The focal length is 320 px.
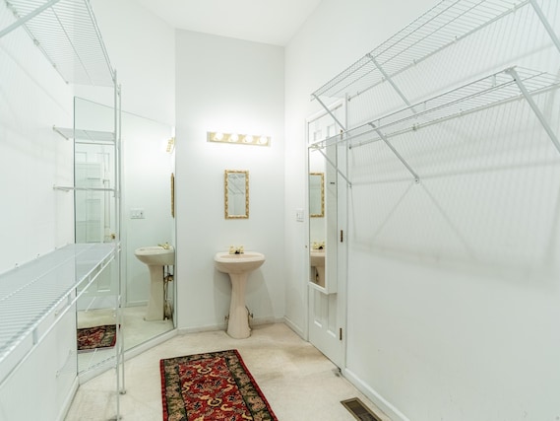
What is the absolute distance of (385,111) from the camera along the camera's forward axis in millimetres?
2112

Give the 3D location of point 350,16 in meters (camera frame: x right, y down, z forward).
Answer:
(0.54, -1.48, 2.46)

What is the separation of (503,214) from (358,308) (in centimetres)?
130

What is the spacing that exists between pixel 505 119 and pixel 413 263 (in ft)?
2.89

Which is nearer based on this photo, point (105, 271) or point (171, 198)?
point (105, 271)

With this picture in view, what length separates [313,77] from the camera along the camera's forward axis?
3.11 meters

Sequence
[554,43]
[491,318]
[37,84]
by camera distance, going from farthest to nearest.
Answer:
1. [37,84]
2. [491,318]
3. [554,43]

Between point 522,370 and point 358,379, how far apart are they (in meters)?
1.30

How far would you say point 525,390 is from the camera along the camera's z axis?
1284 millimetres

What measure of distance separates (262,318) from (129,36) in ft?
10.5

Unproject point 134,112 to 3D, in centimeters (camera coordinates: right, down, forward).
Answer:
(-138, -93, 309)

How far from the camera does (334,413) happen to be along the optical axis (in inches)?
83.1

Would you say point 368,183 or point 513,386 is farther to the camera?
point 368,183

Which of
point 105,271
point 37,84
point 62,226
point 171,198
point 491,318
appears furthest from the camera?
point 171,198

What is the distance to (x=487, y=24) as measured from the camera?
1307 mm

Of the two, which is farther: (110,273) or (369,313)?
(110,273)

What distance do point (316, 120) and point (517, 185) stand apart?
2013mm

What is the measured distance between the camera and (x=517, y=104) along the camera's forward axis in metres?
1.32

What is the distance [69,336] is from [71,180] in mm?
1089

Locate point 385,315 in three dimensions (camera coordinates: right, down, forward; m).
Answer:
(0.69, 0.69, 2.11)

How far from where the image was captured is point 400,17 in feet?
6.33

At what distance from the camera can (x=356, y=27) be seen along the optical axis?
2.39 m

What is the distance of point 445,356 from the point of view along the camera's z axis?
1652mm
